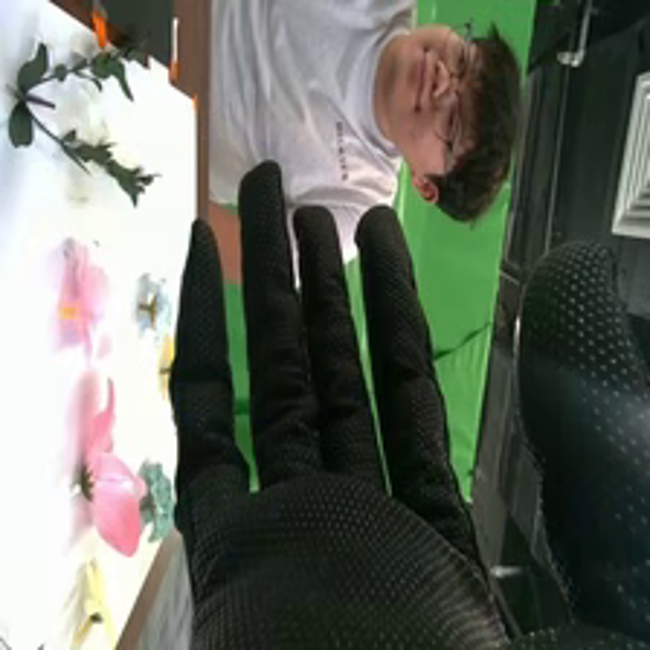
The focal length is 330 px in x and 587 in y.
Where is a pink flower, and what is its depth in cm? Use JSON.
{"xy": [114, 491], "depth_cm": 24.1}
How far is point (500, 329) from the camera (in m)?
2.686
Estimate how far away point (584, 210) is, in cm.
203.9
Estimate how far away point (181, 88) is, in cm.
37.9
